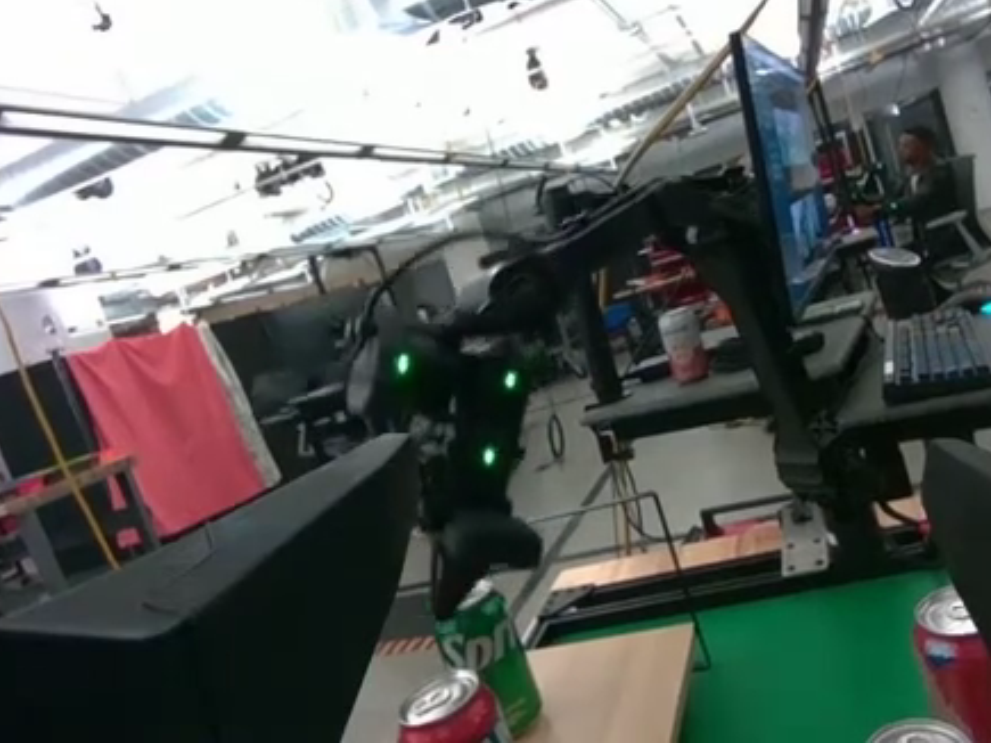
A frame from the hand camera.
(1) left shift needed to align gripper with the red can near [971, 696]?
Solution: no
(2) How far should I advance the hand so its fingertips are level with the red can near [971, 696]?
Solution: about 0.243 metres
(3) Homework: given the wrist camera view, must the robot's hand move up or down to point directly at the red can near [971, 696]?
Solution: down
